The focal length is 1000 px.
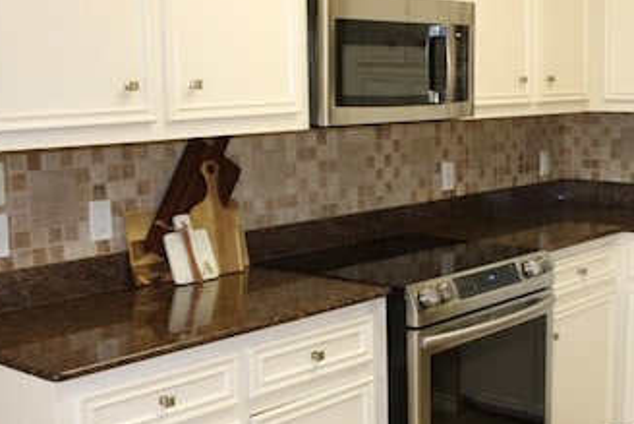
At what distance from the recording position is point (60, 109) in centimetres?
246

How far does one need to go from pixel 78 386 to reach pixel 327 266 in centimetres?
121

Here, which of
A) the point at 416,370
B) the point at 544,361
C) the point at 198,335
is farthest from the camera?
the point at 544,361

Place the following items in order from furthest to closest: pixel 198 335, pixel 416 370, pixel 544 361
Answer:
1. pixel 544 361
2. pixel 416 370
3. pixel 198 335

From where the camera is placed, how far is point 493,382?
3.25 m

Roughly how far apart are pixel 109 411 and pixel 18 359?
228 millimetres

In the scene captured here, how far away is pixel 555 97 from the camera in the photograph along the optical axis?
13.4ft

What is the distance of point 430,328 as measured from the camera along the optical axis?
2.95 meters

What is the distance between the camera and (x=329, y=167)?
11.9 feet

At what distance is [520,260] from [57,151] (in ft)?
5.02

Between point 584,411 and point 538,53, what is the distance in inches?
56.9

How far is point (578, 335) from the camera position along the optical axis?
3.82m

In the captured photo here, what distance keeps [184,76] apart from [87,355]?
0.81 meters

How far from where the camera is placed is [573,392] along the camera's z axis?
3826 millimetres

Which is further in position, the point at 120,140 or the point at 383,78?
the point at 383,78

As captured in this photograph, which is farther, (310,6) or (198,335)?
(310,6)

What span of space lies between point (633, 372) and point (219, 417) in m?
2.21

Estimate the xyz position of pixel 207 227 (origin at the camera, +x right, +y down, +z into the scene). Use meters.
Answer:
(-0.33, 0.05, 3.14)

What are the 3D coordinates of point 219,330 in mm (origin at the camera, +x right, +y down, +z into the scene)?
(-235, 287, 2477)

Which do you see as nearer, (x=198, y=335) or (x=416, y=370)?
(x=198, y=335)

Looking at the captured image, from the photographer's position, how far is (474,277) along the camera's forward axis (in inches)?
123

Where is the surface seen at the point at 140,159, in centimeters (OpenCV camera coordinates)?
(-52, -15, 303)

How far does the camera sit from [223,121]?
9.25ft
